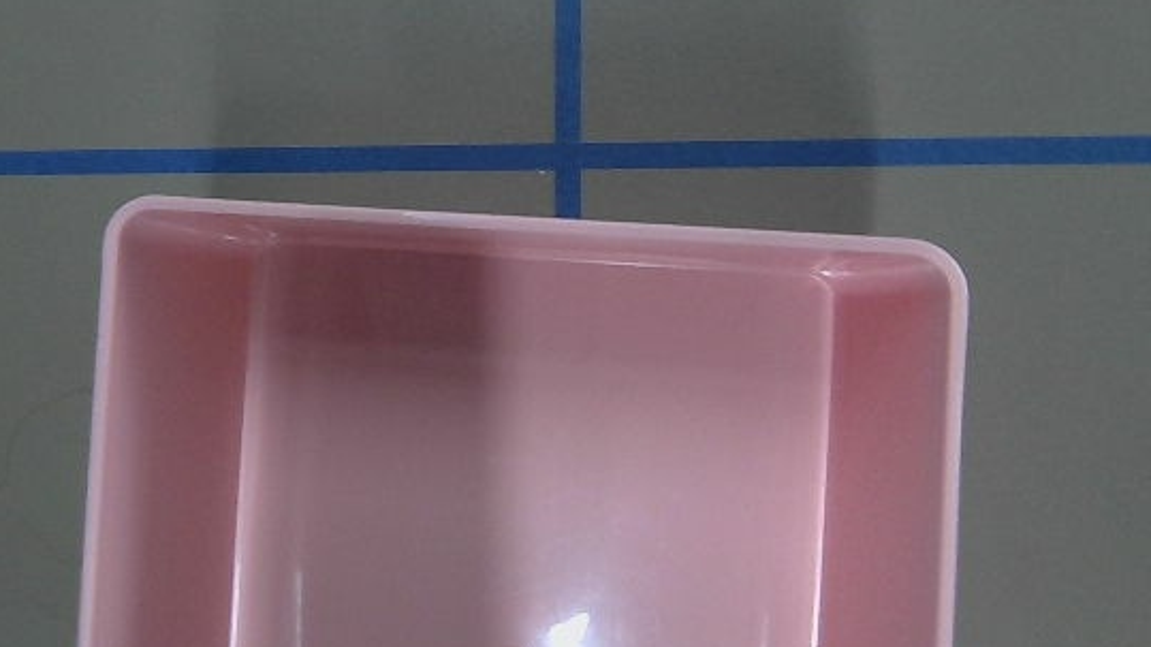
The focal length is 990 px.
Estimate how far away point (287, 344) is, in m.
0.392
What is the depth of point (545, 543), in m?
0.376
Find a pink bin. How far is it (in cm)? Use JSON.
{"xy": [440, 477], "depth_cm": 38.3}
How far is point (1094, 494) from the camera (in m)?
0.355
